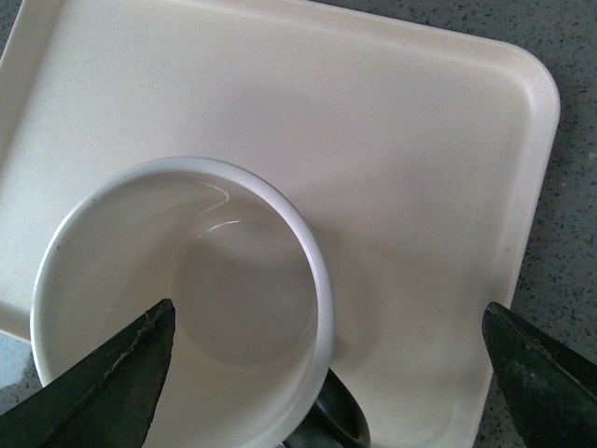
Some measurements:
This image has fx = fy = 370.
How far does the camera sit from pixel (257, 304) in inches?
7.4in

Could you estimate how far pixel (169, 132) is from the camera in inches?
8.1in

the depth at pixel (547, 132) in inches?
7.0in

